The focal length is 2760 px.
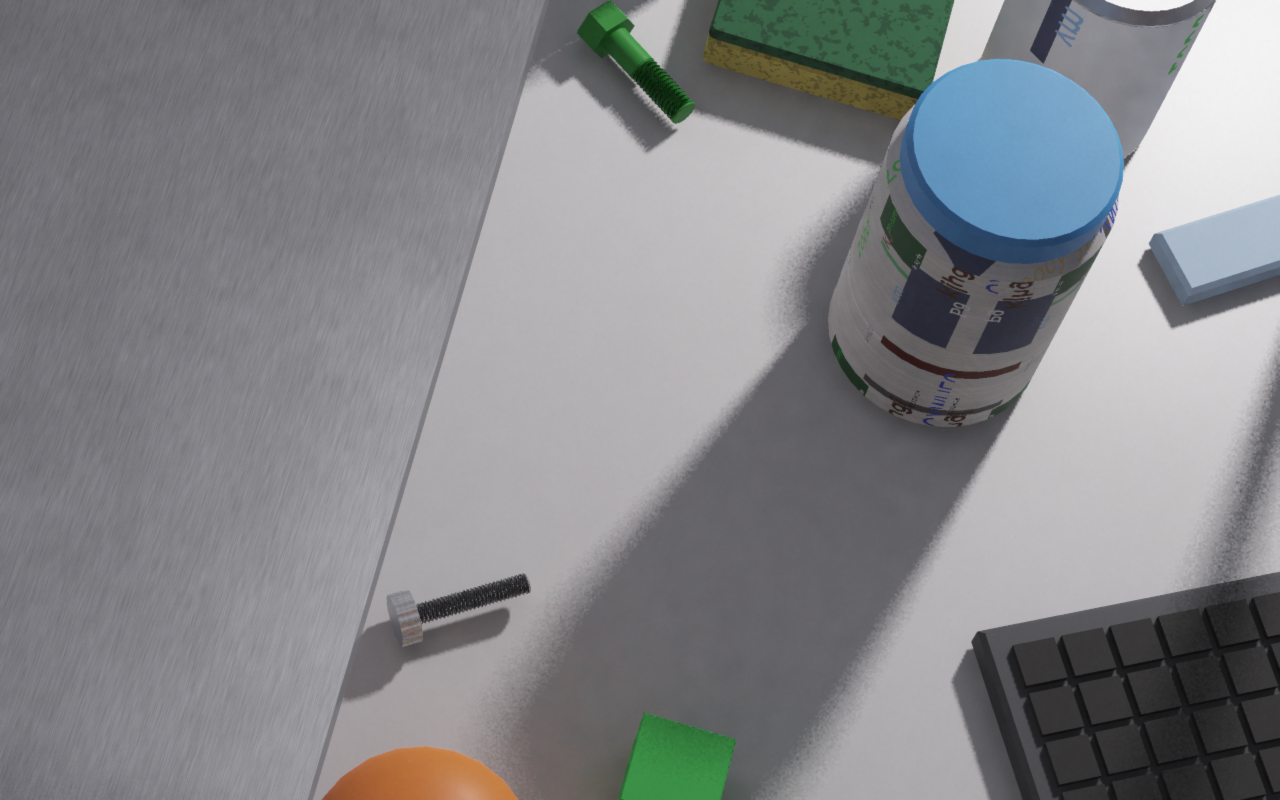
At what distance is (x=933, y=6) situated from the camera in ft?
3.65

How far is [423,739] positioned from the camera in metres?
0.97

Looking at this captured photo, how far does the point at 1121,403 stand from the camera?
1.07 meters

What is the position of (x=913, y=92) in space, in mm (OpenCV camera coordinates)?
(108, -122, 1094)

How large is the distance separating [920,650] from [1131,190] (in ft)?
0.74

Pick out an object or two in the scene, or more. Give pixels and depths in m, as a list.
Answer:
- bolt (459, 602): 0.982 m

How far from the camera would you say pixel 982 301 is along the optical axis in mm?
961

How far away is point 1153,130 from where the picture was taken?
1.13 meters

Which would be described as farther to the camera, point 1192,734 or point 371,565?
point 371,565

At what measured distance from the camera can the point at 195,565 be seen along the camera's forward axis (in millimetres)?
1665

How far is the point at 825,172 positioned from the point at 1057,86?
0.507 ft

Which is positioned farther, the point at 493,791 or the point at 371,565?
the point at 371,565

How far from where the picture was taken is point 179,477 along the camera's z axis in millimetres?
1690

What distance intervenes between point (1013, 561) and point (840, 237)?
149mm

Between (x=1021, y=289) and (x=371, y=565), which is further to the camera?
(x=371, y=565)

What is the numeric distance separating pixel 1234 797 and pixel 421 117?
38.59 inches

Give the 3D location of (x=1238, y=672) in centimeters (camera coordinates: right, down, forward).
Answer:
(21.7, 9.9, 100.2)

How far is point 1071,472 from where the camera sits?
105.0 cm
